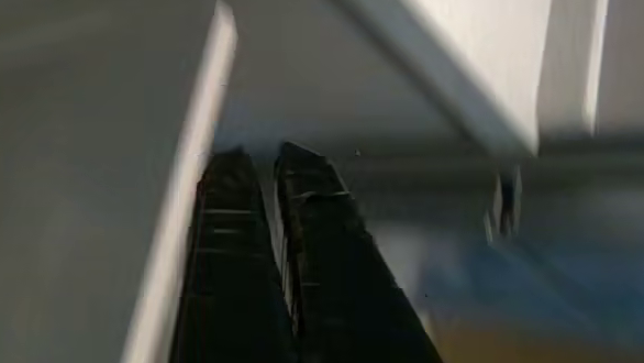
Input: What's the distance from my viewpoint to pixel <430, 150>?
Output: 25.8 inches
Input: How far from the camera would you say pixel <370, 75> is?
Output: 21.9 inches
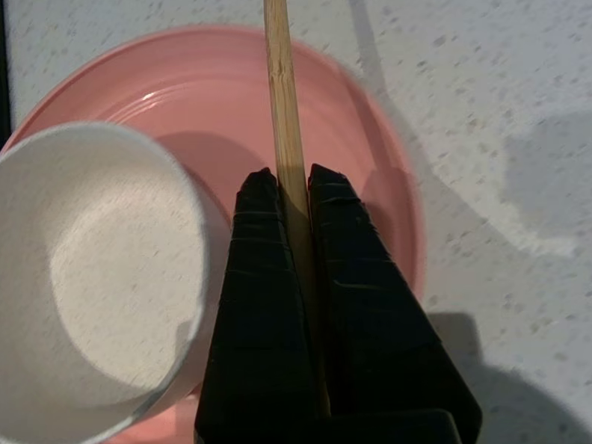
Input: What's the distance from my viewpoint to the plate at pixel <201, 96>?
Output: 9.0 inches
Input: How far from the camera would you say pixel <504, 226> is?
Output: 7.4 inches
